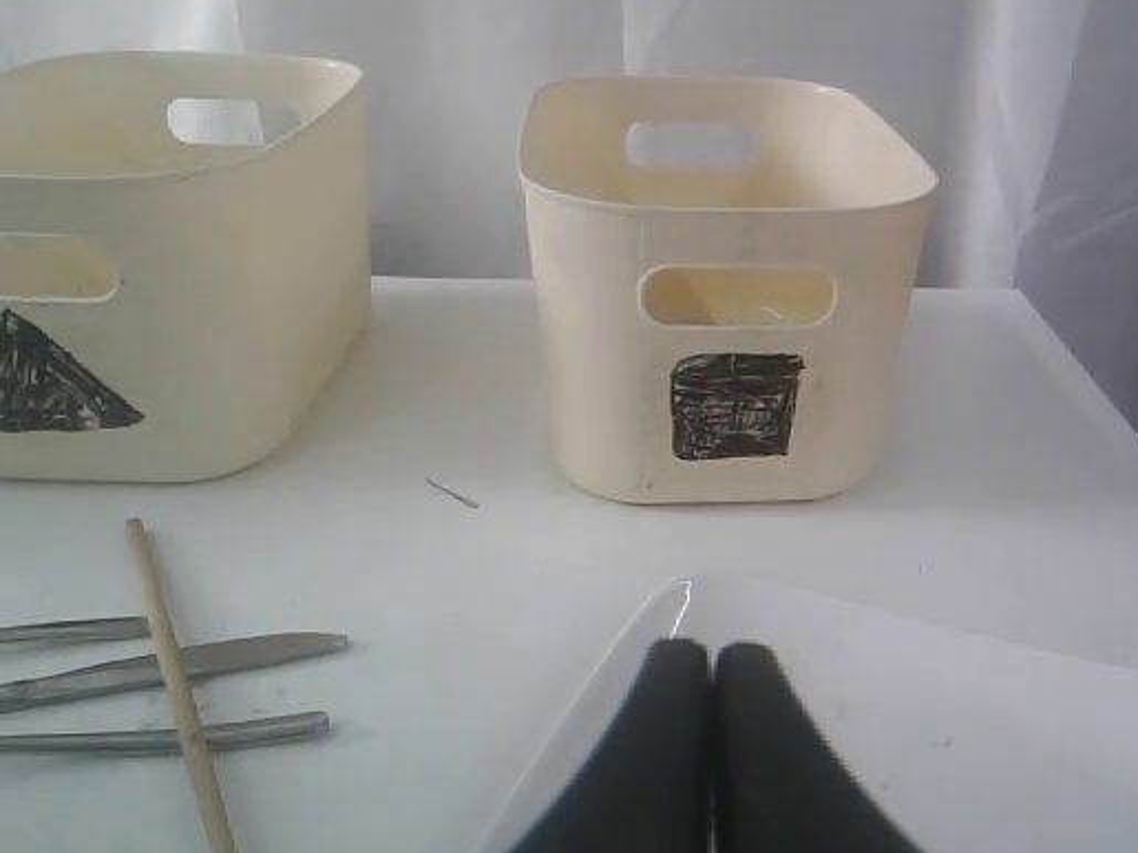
The distance between the camera and the chopstick seen at (169, 655) comes out to 37.0 centimetres.
Width-wise, the circle bin seen at (723, 301) comes in at 14.2 centimetres.
Judging by eye, the circle bin seen at (723, 301) is 62.9 centimetres from the camera.
